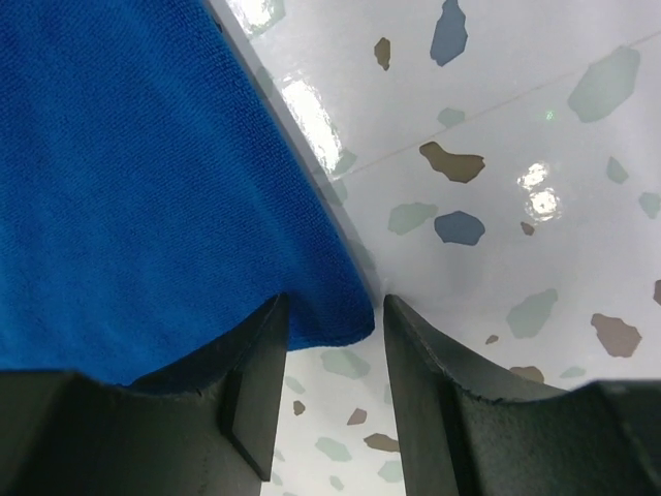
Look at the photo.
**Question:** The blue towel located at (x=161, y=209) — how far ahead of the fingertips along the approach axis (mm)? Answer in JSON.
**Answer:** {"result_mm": 26}

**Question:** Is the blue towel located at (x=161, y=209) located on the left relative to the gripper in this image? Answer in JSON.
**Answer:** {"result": true}

